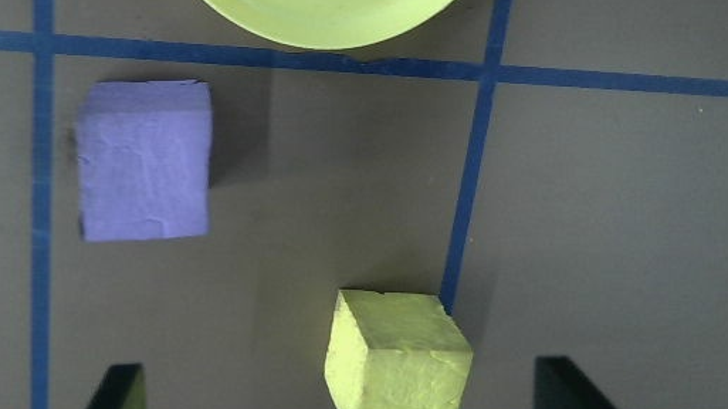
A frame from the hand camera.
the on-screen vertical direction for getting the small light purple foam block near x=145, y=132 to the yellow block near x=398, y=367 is down
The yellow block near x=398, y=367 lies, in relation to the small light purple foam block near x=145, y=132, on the right side of it in the image.
